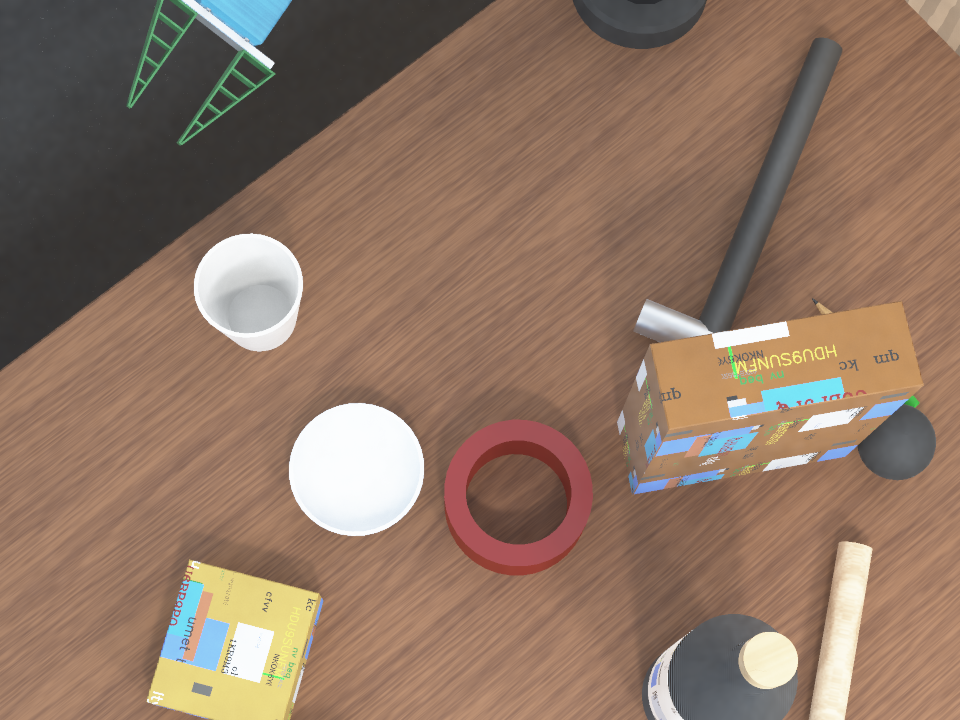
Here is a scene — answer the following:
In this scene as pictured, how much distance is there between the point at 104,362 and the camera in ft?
4.150

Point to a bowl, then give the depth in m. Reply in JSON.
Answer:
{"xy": [356, 469], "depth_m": 1.242}

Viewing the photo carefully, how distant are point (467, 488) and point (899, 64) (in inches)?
19.35

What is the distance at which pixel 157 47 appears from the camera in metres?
1.415

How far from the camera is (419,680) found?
1206mm

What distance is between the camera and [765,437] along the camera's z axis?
3.668 ft

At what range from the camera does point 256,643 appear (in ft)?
3.830

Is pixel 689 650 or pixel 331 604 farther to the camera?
pixel 331 604

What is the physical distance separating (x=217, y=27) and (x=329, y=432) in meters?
0.305

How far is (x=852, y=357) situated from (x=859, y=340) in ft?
0.040

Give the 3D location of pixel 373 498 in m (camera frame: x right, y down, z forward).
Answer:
(-0.079, 0.103, 1.237)

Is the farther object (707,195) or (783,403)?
(707,195)

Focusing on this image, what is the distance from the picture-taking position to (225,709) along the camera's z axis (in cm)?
115.5

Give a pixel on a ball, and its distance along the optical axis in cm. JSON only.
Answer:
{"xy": [899, 445], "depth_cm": 120.1}

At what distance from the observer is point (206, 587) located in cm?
117.7

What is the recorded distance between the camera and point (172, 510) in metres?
1.236

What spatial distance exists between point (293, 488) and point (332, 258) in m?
0.189

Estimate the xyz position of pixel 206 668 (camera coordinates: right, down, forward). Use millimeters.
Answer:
(-191, 215, 1162)

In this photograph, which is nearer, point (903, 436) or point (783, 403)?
point (783, 403)
